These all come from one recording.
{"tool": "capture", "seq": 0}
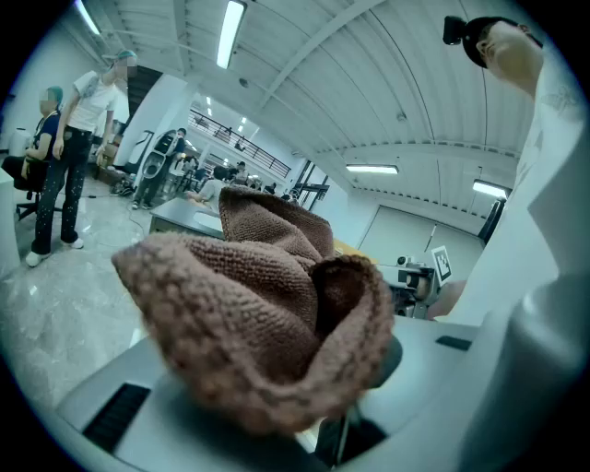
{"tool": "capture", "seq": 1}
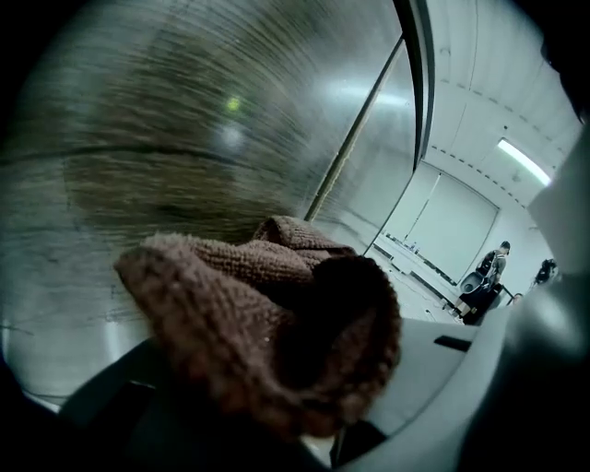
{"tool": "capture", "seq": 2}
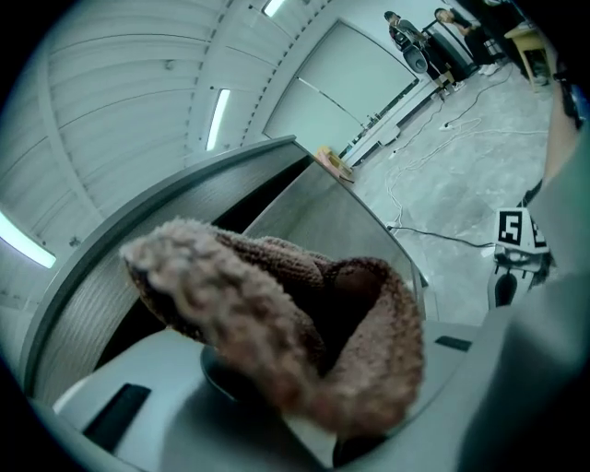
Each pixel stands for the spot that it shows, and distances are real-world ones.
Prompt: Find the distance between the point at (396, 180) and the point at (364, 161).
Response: About 195 cm, straight-line.

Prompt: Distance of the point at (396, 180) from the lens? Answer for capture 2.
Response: The depth is 118 cm.

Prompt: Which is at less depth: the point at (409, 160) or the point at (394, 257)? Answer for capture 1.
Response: Looks like the point at (409, 160).

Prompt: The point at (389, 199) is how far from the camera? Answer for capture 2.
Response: 110 cm from the camera.

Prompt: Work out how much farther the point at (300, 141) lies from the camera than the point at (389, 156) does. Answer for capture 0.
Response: Approximately 96 cm.

